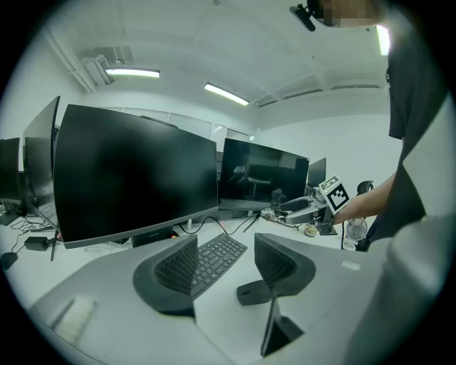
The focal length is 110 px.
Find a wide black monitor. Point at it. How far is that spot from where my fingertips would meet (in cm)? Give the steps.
Where the fingertips would meet: at (235, 231), depth ≈ 11.0 cm
Wide black monitor: at (258, 177), depth ≈ 57.0 cm
Forward = object depth - fingertip depth = 57.0 - 11.0 = 46.0 cm
Right of the fingertips ≈ 16.1 cm
Down from the fingertips ≈ -7.9 cm
Straight-line distance = √(forward² + right² + down²) = √(46.0² + 16.1² + (-7.9)²) = 49.4 cm
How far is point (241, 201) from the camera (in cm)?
56.8
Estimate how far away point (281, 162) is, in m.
0.593
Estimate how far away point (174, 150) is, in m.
0.321
